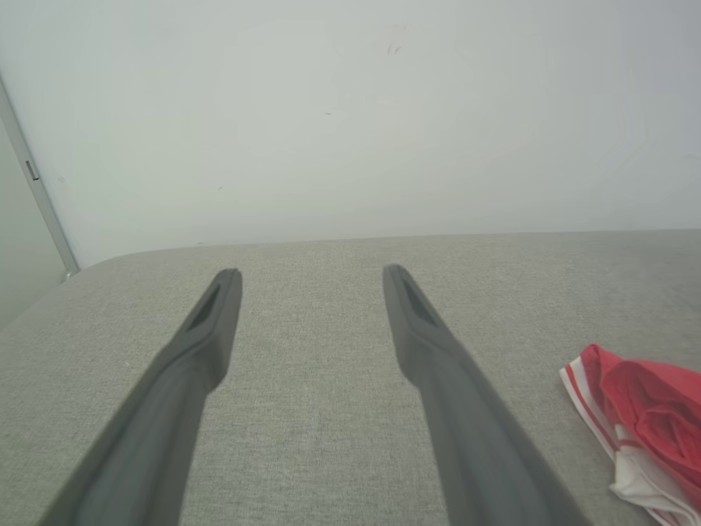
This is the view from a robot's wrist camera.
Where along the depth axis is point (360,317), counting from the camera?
approx. 0.339 metres
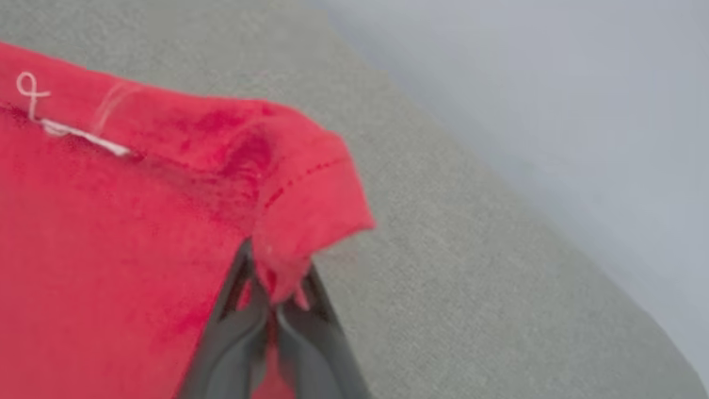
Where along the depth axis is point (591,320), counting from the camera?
approx. 0.399 metres
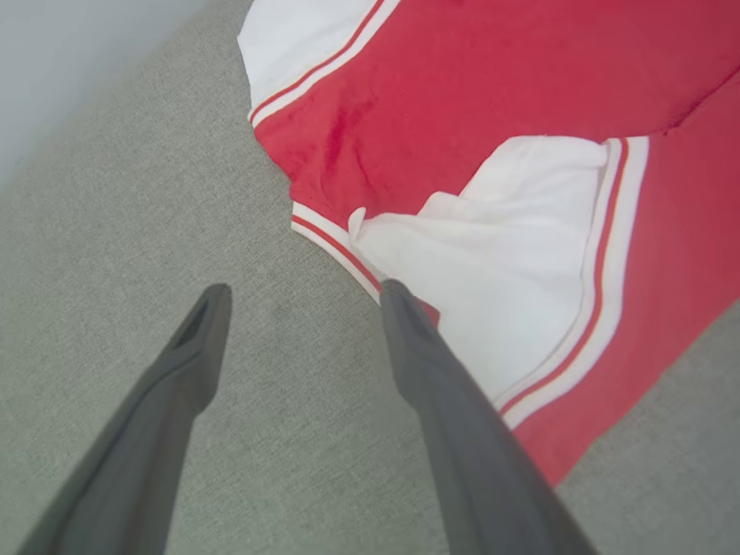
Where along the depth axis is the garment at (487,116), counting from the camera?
approx. 0.215 metres
